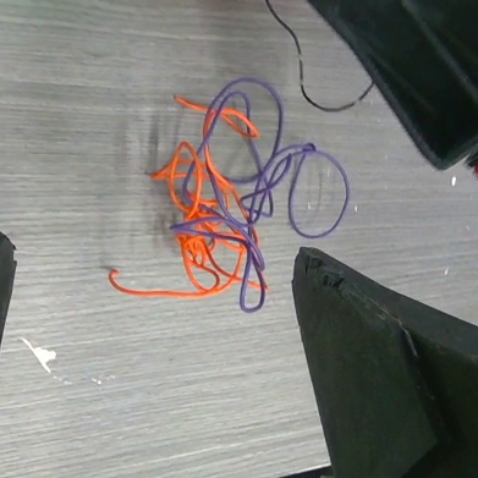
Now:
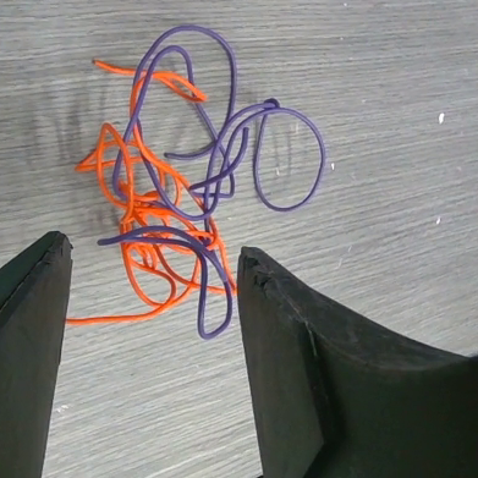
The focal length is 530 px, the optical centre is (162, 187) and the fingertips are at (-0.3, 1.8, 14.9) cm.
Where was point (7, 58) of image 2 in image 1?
[113, 86]
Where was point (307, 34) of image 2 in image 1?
[343, 97]
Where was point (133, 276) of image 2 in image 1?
[186, 269]
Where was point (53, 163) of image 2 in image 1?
[133, 171]
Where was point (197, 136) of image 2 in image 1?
[247, 166]
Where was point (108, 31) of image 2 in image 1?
[188, 75]
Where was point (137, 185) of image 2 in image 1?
[201, 193]
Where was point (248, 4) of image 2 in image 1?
[298, 68]
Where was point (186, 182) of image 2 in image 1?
[237, 196]
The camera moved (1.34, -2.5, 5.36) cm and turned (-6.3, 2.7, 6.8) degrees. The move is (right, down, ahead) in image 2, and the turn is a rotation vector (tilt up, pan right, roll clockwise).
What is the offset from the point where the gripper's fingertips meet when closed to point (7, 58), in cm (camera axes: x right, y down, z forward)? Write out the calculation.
In image 1: (113, 86)
Lens distortion: small
With the camera's turn undone = (113, 86) rotated by (6.3, -2.7, -6.8) degrees = (70, 32)
Parallax in x = 70 - 7 = 63 px
Pixels from centre = 70 - 162 = -92 px
Depth = (focal length · move right - pixels from centre · move ahead) / parallax = (530 · 1.34 - (-92) · 5.36) / 63 = (710.2 - (-493.12)) / 63 = 1203.32 / 63 = 19.1 cm
Right of the camera = (x - centre x) · depth / focal length = (7 - 162) · 19.1 / 530 = -5.6 cm
Down from the camera = (y - centre y) · depth / focal length = (58 - 187) · 19.1 / 530 = -4.6 cm
Offset = (right, down, depth) - fingertips = (-5.6, -4.6, 19.1) - (-0.3, 1.8, 14.9) = (-5.3, -6.4, 4.2) cm
Between the fingers? no
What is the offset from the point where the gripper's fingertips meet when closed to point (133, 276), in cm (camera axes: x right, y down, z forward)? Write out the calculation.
In image 1: (186, 269)
Lens distortion: small
With the camera's turn undone = (186, 269) rotated by (6.3, -2.7, -6.8) degrees = (167, 208)
Parallax in y = 208 - 276 = -68 px
Pixels from centre = 208 - 187 = 21 px
Depth = (focal length · move down - pixels from centre · move ahead) / parallax = (530 · (-2.5) - 21 · 5.36) / (-68) = (-1325 - 112.56) / (-68) = -1437.56 / (-68) = 21.1 cm
Right of the camera = (x - centre x) · depth / focal length = (133 - 162) · 21.1 / 530 = -1.2 cm
Down from the camera = (y - centre y) · depth / focal length = (276 - 187) · 21.1 / 530 = 3.5 cm
Offset = (right, down, depth) - fingertips = (-1.2, 3.5, 21.1) - (-0.3, 1.8, 14.9) = (-0.9, 1.7, 6.2) cm
Between the fingers? no
